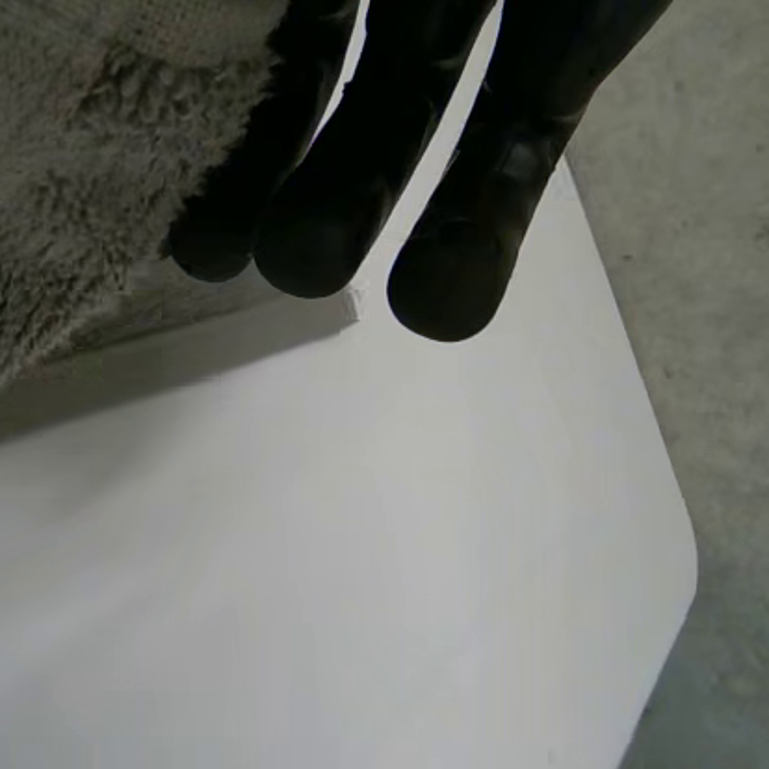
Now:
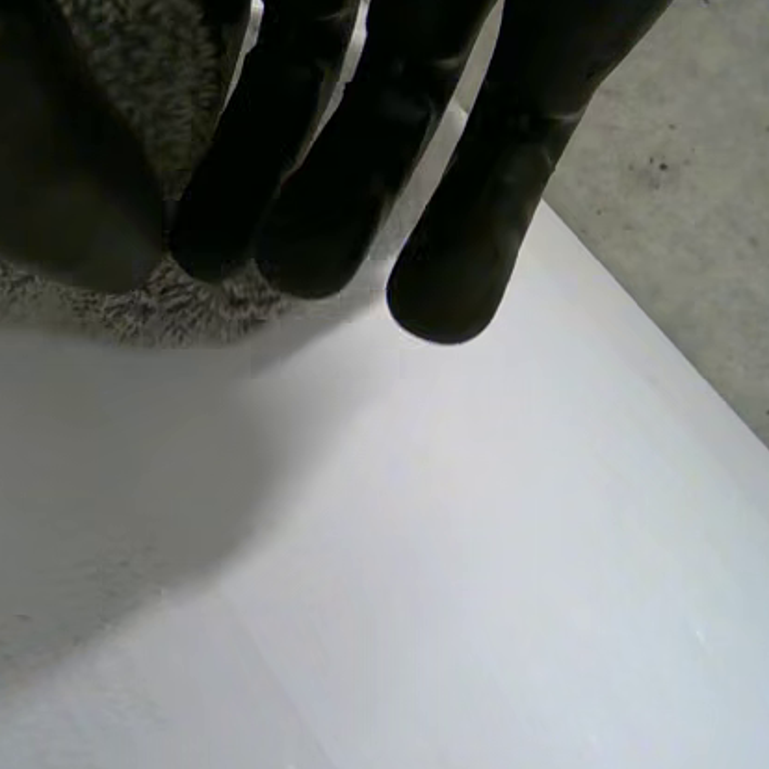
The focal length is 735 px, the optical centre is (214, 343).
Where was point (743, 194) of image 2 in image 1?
[689, 33]
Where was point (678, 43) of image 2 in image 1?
out of view
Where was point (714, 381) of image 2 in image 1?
[593, 218]
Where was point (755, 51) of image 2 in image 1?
out of view
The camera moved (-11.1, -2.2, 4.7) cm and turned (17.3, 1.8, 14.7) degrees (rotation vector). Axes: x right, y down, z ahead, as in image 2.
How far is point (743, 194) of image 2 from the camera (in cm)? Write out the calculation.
Match in image 1: (689, 33)
Lens distortion: too large to triangulate
Depth by eye ≈ 52.1 cm
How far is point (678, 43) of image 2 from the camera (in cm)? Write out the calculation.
Match in image 1: out of view, so can't triangulate
Depth by eye ≈ 52.8 cm
